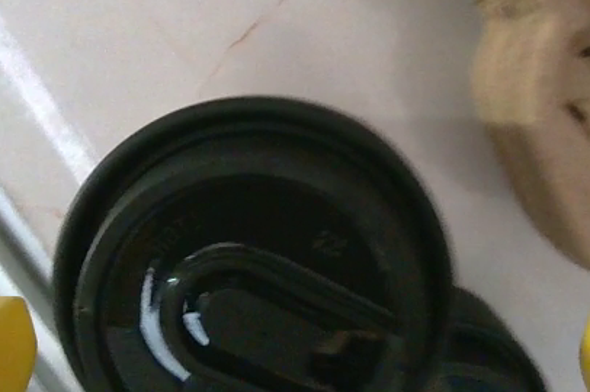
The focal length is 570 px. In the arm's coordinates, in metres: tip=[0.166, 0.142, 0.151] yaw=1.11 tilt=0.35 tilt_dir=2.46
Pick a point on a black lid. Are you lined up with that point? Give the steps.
Black lid: pixel (252, 267)
Spot straight below the gripper: (299, 281)
Offset right in the image: about -0.009 m
Offset up in the image: about 0.003 m
Image right, in the arm's axes = (cos(yaw), sin(yaw)) = (cos(1.11), sin(1.11)) = (0.445, 0.896)
Image up, in the arm's axes = (-sin(yaw), cos(yaw)) = (-0.896, 0.445)
Move = offset right * image right + offset up * image up = -0.009 * (0.445, 0.896) + 0.003 * (-0.896, 0.445) = (-0.007, -0.007) m
New position = tip + move = (0.166, 0.142) + (-0.007, -0.007) = (0.159, 0.135) m
Distance to move = sqrt((-0.007)^2 + (-0.007)^2) = 0.010 m
Lined up (within 0.02 m)? 0.010 < 0.02, so yes
